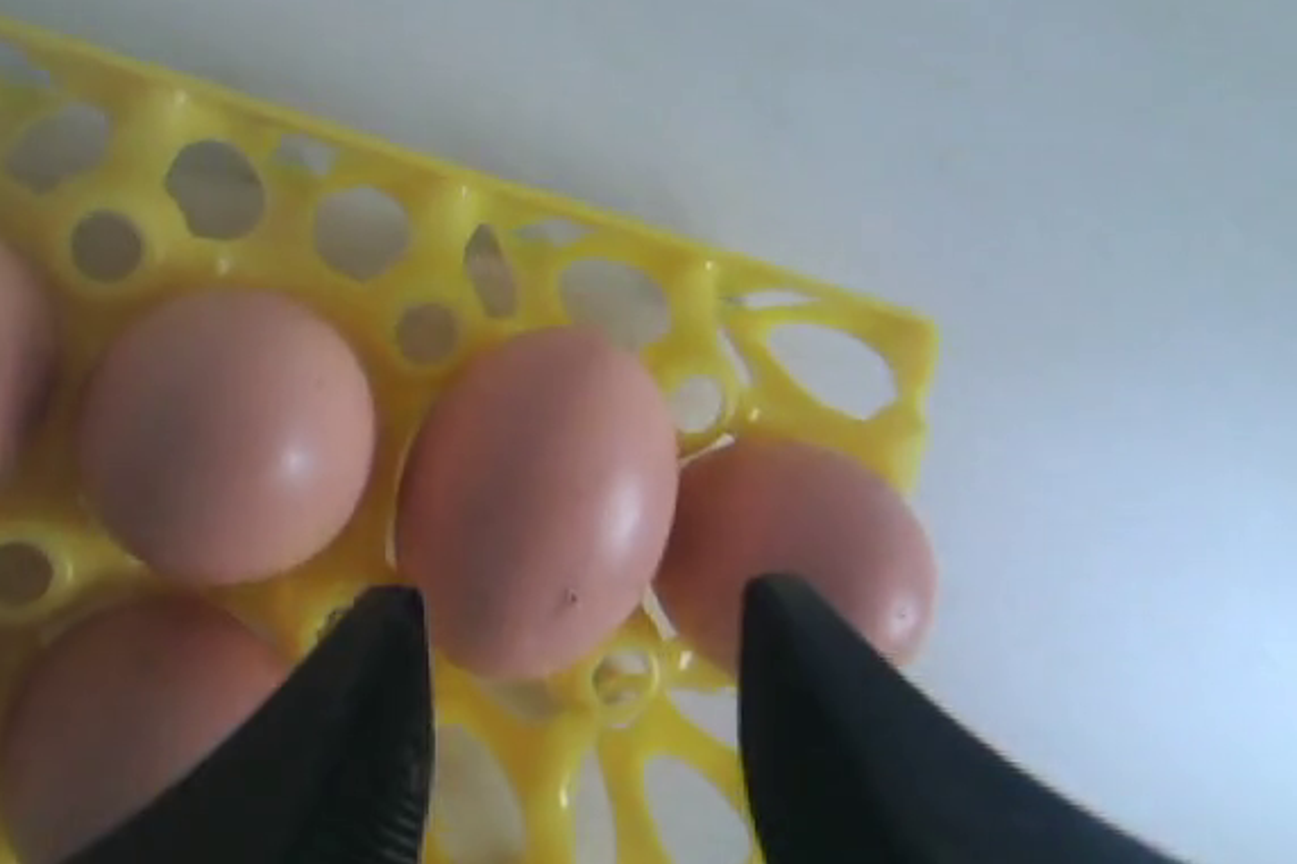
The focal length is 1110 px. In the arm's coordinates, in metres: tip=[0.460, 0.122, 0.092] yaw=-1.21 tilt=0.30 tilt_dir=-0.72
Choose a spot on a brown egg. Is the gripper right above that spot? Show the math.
Brown egg: at (538, 488)
Going straight down, the gripper lands at: (511, 550)
Gap right in the picture ≈ 0.004 m
Gap up in the picture ≈ 0.009 m
Picture right, in the arm's axes = (cos(yaw), sin(yaw)) = (cos(-1.21), sin(-1.21)) = (0.353, -0.936)
Picture up, in the arm's axes = (-sin(yaw), cos(yaw)) = (0.936, 0.353)
Move = gap right · picture right + gap up · picture up = 0.004 · (0.353, -0.936) + 0.009 · (0.936, 0.353) = (0.010, -0.001) m
New position = tip + move = (0.460, 0.122) + (0.010, -0.001) = (0.470, 0.121) m
Distance to move = √(0.010² + (-0.001)²) = 0.010 m
Lined up (within 0.02 m)? 0.010 < 0.02, so yes
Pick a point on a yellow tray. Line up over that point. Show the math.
Yellow tray: at (146, 182)
Going straight down, the gripper lands at: (511, 550)
Gap right in the picture ≈ -0.047 m
Gap up in the picture ≈ 0.046 m
Picture right, in the arm's axes = (cos(yaw), sin(yaw)) = (cos(-1.21), sin(-1.21)) = (0.353, -0.936)
Picture up, in the arm's axes = (-sin(yaw), cos(yaw)) = (0.936, 0.353)
Move = gap right · picture right + gap up · picture up = -0.047 · (0.353, -0.936) + 0.046 · (0.936, 0.353) = (0.026, 0.060) m
New position = tip + move = (0.460, 0.122) + (0.026, 0.060) = (0.486, 0.182) m
Distance to move = √(0.026² + 0.060²) = 0.065 m
Already lined up (within 0.02 m)? 0.065 ≥ 0.02, so no
